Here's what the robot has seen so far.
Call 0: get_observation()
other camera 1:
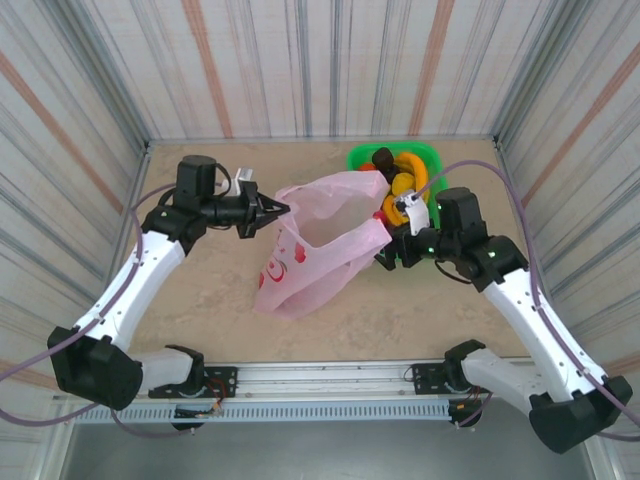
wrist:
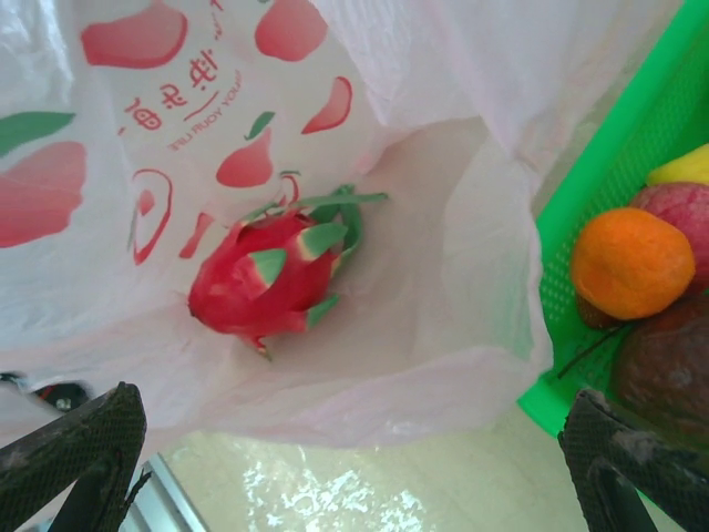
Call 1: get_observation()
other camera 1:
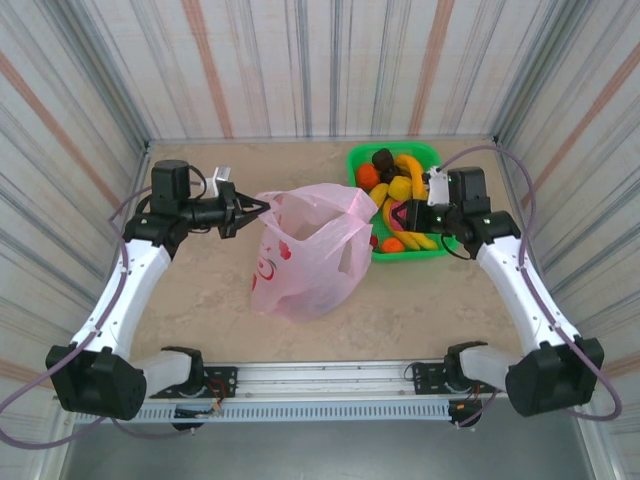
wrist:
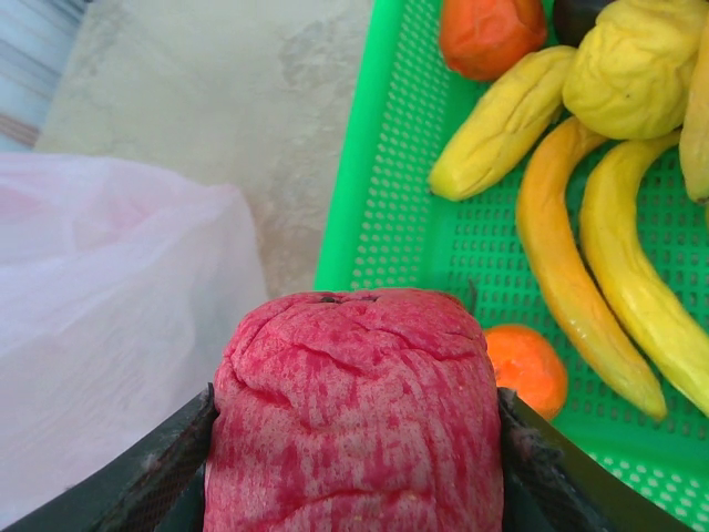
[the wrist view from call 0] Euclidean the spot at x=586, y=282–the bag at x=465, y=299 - 100 mm.
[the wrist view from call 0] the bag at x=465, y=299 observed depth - 339 mm.
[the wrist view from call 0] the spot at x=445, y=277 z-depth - 360 mm.
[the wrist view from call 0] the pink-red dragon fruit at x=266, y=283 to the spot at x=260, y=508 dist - 183 mm.
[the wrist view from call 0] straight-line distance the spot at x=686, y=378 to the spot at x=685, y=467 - 196 mm.
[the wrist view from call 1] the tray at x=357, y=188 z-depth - 259 mm.
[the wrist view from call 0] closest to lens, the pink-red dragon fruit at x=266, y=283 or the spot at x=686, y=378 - The spot at x=686, y=378.
